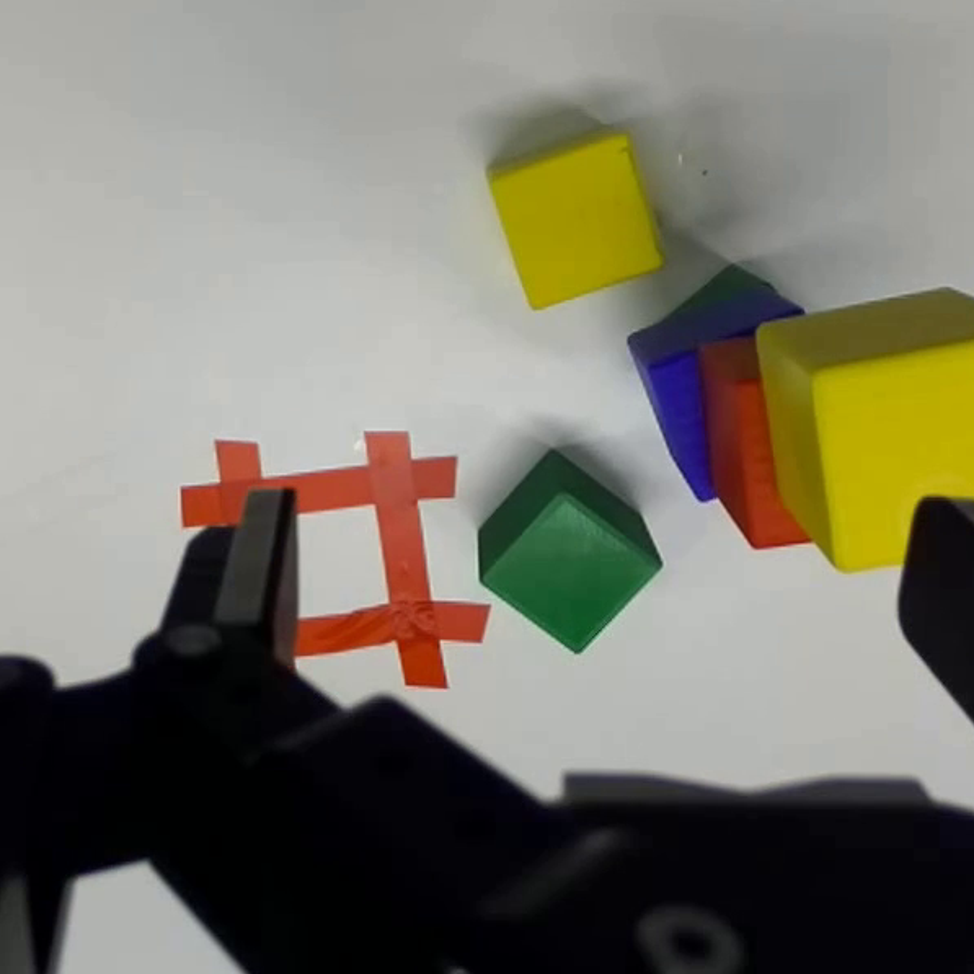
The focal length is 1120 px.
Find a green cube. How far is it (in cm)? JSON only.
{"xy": [568, 557], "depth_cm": 41.5}
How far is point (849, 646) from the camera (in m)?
0.47
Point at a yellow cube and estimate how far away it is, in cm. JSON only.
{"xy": [903, 377], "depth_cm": 23.9}
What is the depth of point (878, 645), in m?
0.47
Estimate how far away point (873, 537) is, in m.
0.25
